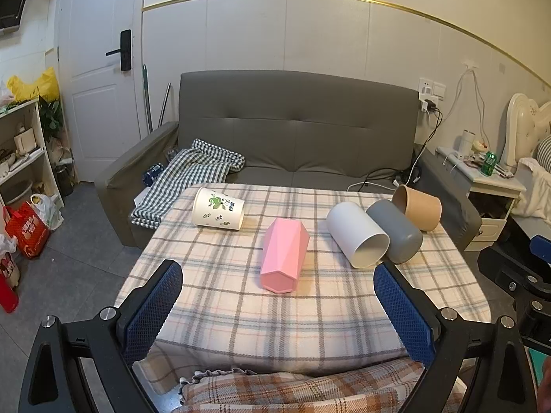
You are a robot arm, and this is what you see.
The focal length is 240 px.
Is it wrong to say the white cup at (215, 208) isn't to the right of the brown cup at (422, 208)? No.
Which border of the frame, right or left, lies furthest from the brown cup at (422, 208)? Left.
